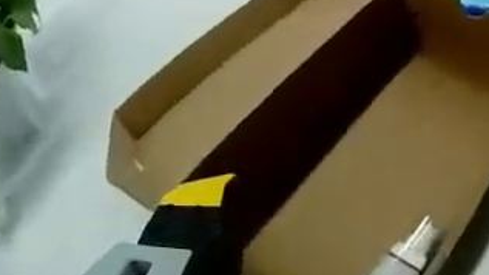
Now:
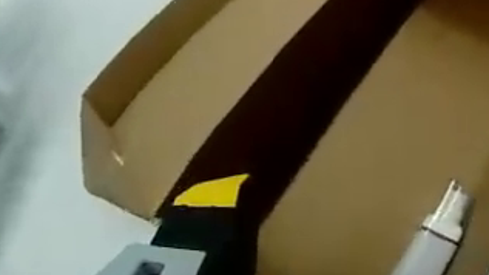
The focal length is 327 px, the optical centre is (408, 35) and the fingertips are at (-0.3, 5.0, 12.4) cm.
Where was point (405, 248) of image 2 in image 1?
[373, 271]
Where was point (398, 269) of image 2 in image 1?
out of view
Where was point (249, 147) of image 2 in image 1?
[245, 168]
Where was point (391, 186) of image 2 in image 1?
[371, 214]
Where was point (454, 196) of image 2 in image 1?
[425, 229]
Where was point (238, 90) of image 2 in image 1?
[237, 119]
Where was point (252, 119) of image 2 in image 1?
[248, 145]
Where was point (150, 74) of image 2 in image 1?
[174, 101]
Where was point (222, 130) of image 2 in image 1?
[221, 151]
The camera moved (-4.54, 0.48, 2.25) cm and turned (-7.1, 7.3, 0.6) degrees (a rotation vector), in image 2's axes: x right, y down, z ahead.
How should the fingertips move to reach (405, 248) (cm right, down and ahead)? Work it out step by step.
Match in image 1: (373, 271)
Lens distortion: large, but it mostly cancels out here
Corrected for the turn = (373, 271) rotated by (7.1, -7.3, -0.6) degrees = (337, 219)
Shift in x = 337 − 405 = -68 px
Pixels from centre = 337 − 408 = -71 px
Depth = (focal length × move right − pixels from centre × move ahead) / shift = (327 × (-4.54) − (-71) × 2.25) / (-68) = (-1484.58 − (-159.75)) / (-68) = -1324.83 / (-68) = 19.5 cm
Right of the camera ≈ -0.2 cm
Down from the camera ≈ 15.0 cm
From the fingertips = (right, down, depth) − fingertips = (-0.2, 15.0, 19.5) − (-0.3, 5.0, 12.4) = (0.1, 10.0, 7.1) cm
Between the fingers? no
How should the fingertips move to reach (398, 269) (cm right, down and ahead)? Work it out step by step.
Match in image 1: out of view, so can't triangulate
Depth by eye ≈ 16.5 cm
Right of the camera ≈ -0.6 cm
Down from the camera ≈ 14.5 cm
From the fingertips = (right, down, depth) − fingertips = (-0.6, 14.5, 16.5) − (-0.3, 5.0, 12.4) = (-0.3, 9.5, 4.1) cm
Between the fingers? no
